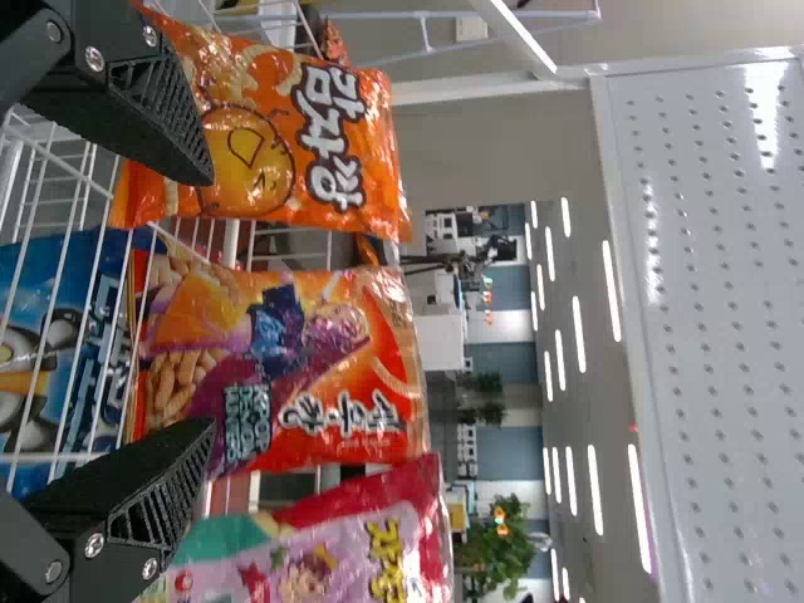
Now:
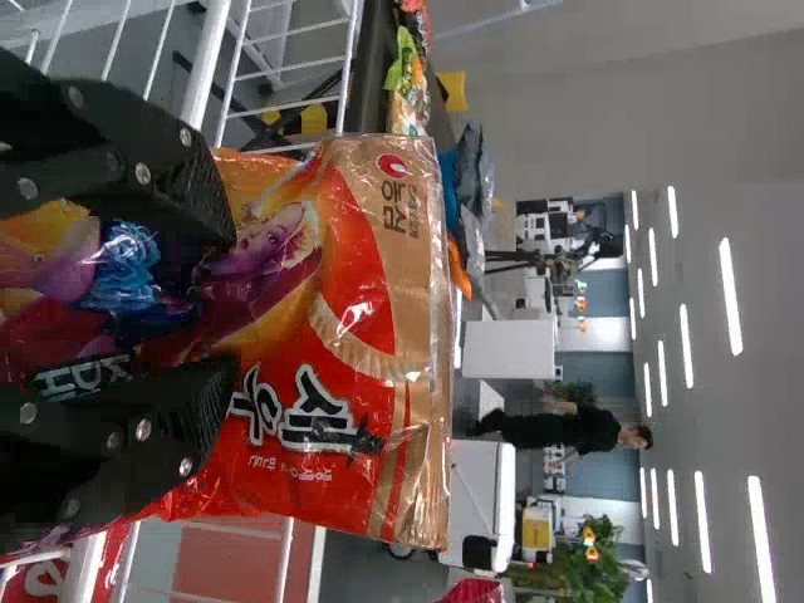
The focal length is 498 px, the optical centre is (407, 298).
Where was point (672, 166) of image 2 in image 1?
[555, 184]
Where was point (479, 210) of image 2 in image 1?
hidden
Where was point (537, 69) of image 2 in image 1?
[442, 102]
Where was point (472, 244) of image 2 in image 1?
[390, 254]
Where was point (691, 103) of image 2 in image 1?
[566, 135]
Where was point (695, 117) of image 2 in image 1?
[570, 146]
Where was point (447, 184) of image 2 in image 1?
hidden
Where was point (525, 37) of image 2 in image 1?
[432, 74]
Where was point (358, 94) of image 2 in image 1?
hidden
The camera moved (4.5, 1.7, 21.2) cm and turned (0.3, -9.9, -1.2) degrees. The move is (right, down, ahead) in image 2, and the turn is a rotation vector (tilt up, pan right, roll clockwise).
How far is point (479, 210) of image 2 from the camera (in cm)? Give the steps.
Match in image 1: hidden, so can't triangulate
Depth ≈ 144.9 cm
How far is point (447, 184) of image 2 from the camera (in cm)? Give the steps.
Match in image 1: hidden, so can't triangulate
Depth ≈ 135.6 cm
